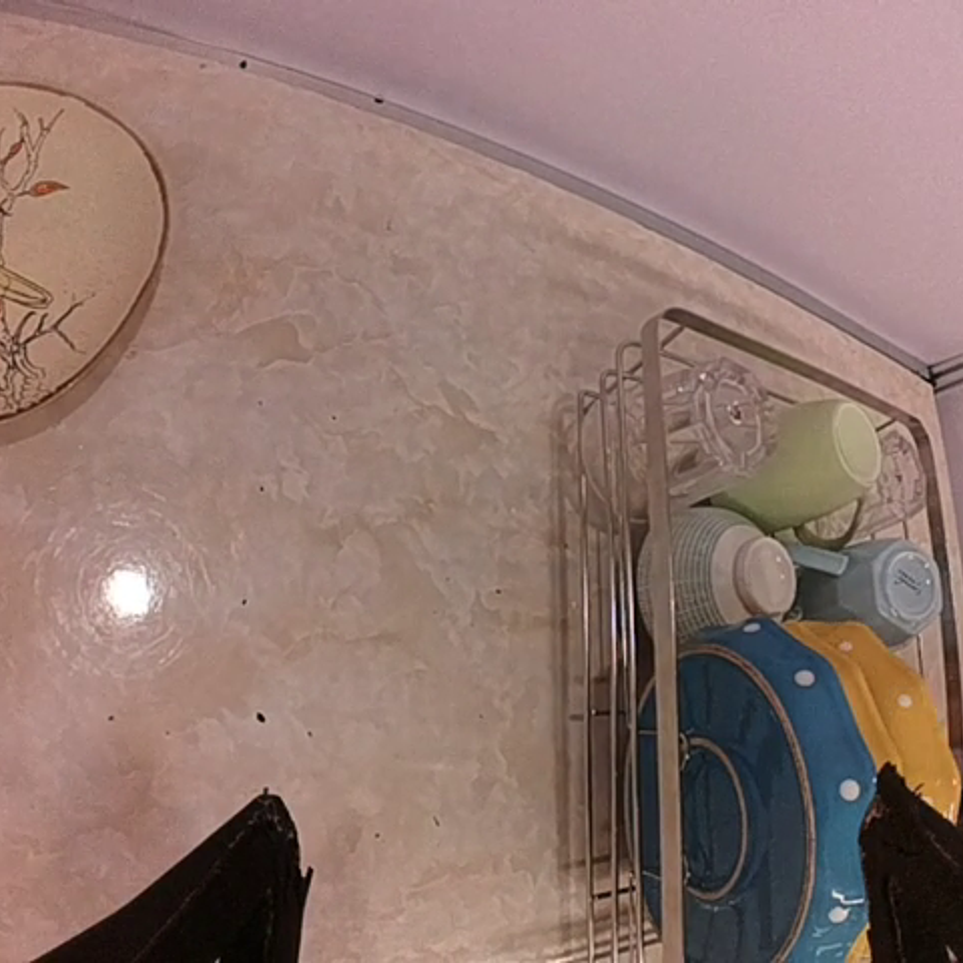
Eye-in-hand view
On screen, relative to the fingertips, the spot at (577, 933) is lower.
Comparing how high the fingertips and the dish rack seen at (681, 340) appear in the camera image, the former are lower.
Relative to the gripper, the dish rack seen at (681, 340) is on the right.
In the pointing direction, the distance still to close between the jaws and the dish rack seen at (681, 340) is 0.318m.
